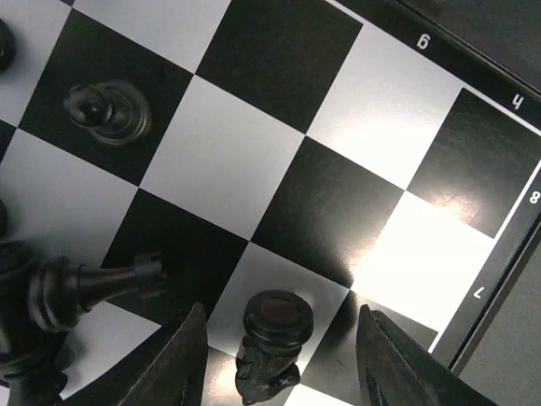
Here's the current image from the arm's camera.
| the spot at pixel x=145, y=61 depth (from camera) | 8.9 centimeters |
| the spot at pixel x=357, y=6 z distance from camera | 9.1 centimeters |
| the spot at pixel x=340, y=305 observed depth | 10.3 centimeters |
| estimated depth of the spot at pixel x=155, y=115 | 9.1 centimeters |
| the spot at pixel x=536, y=390 depth (from camera) | 13.0 centimeters |
| measured distance the spot at pixel x=287, y=393 to the spot at pixel x=536, y=390 | 9.7 centimeters |
